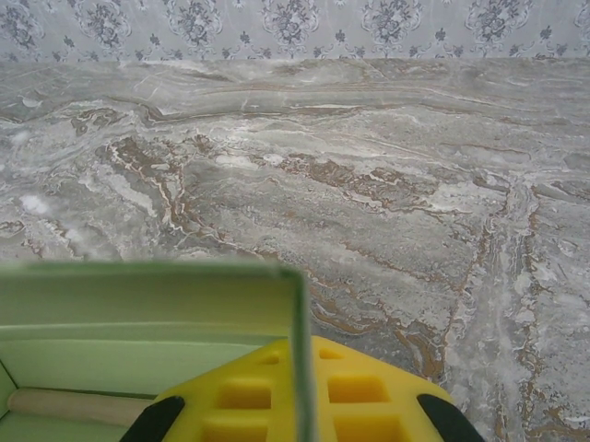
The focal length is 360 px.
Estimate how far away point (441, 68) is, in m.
0.39
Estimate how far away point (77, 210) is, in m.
0.27
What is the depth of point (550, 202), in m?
0.25
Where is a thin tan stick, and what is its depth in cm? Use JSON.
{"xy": [74, 405], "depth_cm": 15.5}
